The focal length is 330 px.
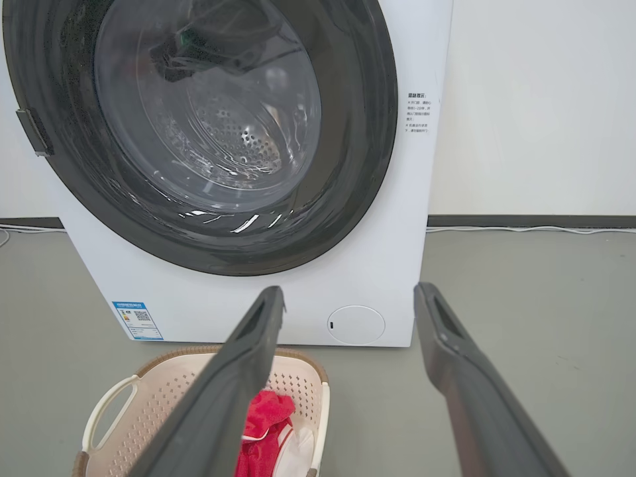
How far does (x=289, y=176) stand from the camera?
517mm

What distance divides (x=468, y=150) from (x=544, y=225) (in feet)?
1.314

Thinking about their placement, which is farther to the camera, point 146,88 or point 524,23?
point 524,23

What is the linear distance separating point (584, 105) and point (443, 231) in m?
0.535

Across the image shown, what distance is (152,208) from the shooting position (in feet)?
1.803

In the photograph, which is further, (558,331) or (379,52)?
(558,331)

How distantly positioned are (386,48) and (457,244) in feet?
2.462

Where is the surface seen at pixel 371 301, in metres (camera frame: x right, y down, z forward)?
(0.099, 0.119, 0.600)

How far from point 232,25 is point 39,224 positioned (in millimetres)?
1331

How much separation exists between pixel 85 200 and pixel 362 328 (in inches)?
20.40

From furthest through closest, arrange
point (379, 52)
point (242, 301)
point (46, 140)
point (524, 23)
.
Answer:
point (524, 23), point (242, 301), point (46, 140), point (379, 52)

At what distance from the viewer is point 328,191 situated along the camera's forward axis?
0.498 meters

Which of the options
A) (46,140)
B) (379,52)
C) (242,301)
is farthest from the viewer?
(242,301)

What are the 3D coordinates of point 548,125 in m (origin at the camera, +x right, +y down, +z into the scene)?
(0.687, -0.339, 0.945)

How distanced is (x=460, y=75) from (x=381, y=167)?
2.101 feet

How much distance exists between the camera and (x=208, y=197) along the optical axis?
549 millimetres

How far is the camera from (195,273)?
611 millimetres

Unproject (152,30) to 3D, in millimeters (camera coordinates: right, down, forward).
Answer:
(-219, -276, 467)

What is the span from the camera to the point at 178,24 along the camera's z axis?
46.2 cm

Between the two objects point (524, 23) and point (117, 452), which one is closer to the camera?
point (117, 452)

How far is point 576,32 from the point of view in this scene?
81.9cm

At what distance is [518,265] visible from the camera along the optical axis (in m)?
0.887

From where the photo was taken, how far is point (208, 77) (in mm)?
495
